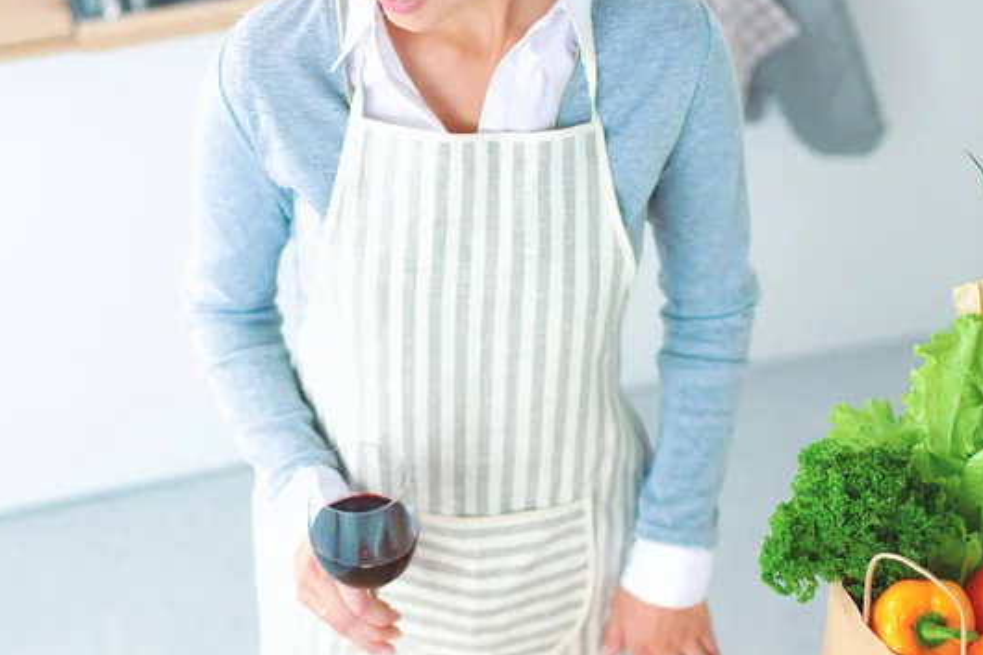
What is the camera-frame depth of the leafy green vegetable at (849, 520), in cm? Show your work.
Edge pixels: (761, 546), (964, 546)
Actual size parallel to the image plane ≈ 12.7 cm
Size in the image = 964 - 761 = 203 px
Focal length ≈ 1660 px
Distance = focal length * actual size / size in the image = 1660 * 12.7 / 203 = 103.9 cm
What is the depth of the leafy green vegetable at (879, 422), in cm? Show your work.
Edge pixels: (827, 433), (919, 437)
Actual size parallel to the image plane ≈ 6.2 cm
Size in the image = sqrt((919 - 827)^2 + (437 - 433)^2) = 92 px
Distance = focal length * actual size / size in the image = 1660 * 6.2 / 92 = 111.9 cm
